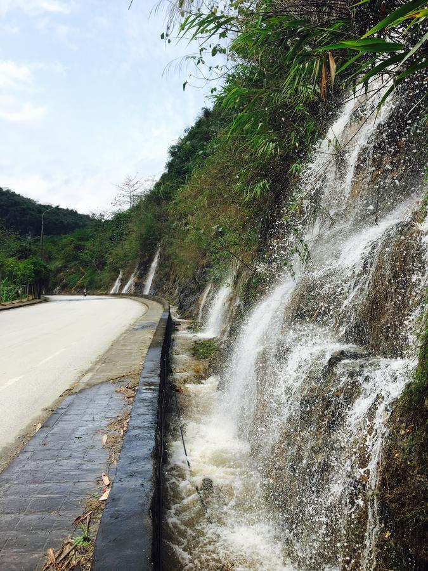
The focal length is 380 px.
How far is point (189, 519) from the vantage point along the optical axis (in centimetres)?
317

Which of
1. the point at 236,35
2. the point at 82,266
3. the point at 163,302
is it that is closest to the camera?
the point at 236,35

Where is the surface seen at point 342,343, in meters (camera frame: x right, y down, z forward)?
(1.32, 0.59, 3.89)

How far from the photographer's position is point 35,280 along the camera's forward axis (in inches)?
1168

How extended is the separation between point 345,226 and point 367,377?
335cm

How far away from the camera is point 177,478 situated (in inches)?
148

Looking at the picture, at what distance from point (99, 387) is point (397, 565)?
12.8 feet

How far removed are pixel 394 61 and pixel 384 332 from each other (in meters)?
2.33

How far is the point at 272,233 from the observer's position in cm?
793

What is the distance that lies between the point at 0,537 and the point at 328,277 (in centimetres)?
389

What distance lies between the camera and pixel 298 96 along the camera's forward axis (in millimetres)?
6098

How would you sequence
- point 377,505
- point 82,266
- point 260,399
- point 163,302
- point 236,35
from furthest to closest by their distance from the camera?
point 82,266 → point 163,302 → point 236,35 → point 260,399 → point 377,505

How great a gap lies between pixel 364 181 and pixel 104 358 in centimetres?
538

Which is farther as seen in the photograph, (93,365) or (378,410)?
(93,365)

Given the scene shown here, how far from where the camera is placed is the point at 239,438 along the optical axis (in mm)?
4621

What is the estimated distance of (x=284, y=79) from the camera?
237 inches

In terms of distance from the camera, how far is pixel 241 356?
5.89 m

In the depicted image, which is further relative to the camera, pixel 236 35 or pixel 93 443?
pixel 236 35

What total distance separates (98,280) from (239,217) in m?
40.1

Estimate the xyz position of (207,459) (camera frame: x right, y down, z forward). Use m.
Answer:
(-0.08, 1.88, 4.14)

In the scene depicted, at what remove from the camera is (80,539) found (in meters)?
2.22

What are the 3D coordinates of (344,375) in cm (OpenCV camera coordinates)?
(106, 73, 308)

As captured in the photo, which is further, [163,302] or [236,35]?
[163,302]
